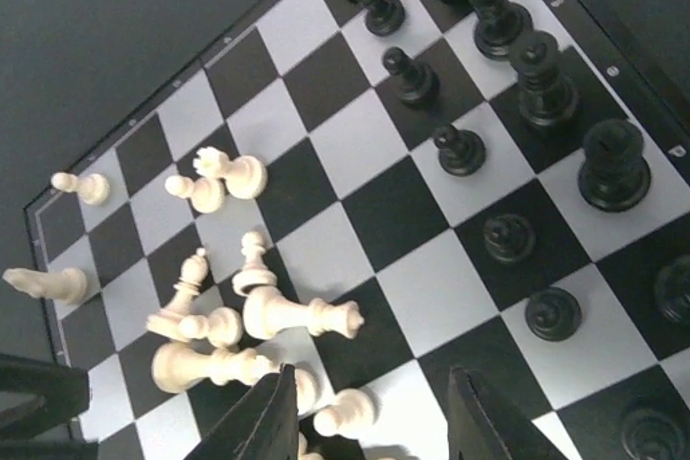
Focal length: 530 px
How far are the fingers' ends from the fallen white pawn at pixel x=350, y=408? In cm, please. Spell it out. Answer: Eight centimetres
